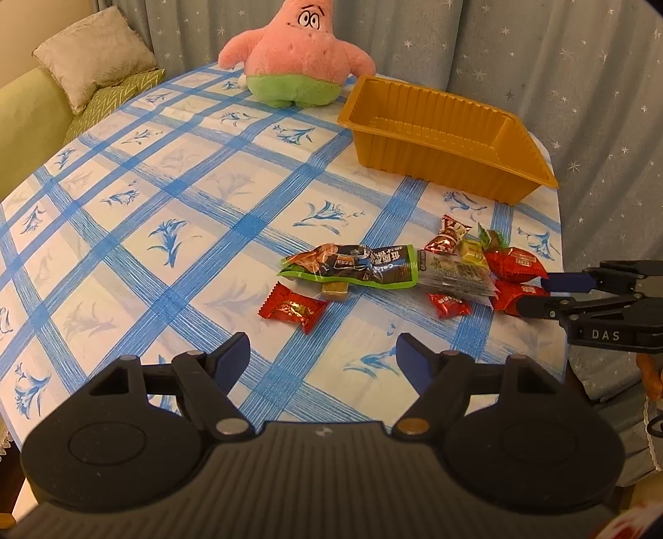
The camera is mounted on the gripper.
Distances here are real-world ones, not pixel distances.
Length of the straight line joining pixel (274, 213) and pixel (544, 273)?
10.9 in
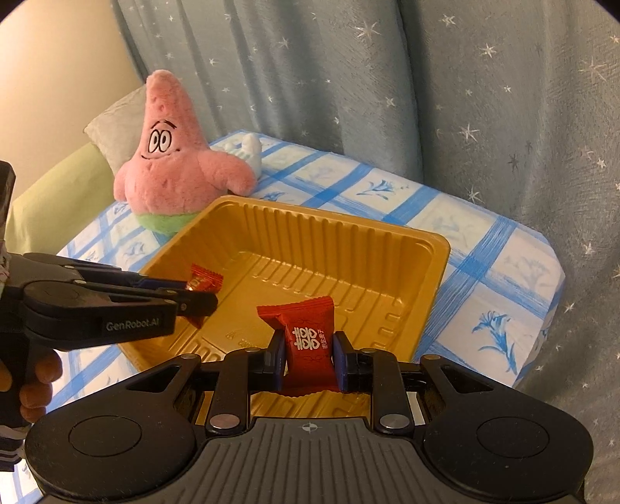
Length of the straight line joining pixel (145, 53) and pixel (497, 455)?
65.2 in
